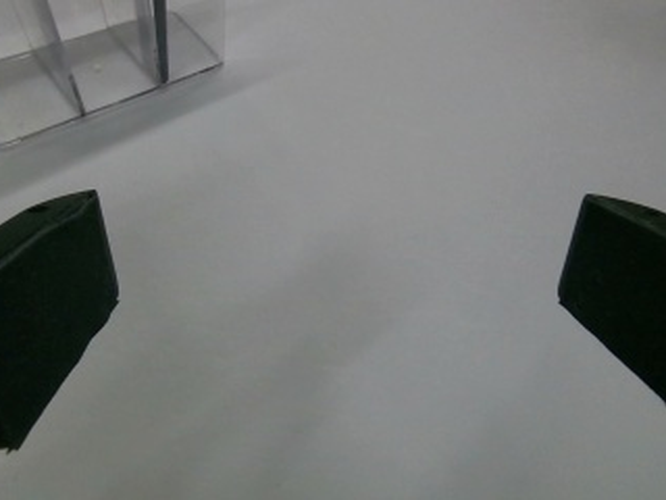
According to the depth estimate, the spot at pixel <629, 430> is 19 cm from the camera.
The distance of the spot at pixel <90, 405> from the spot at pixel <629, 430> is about 21 cm.
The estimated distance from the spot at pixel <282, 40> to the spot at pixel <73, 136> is 14 cm.
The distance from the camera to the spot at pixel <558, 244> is 23 cm.
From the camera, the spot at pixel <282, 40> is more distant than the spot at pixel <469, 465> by 11 cm.
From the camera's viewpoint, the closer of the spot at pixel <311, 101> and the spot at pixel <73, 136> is the spot at pixel <73, 136>.
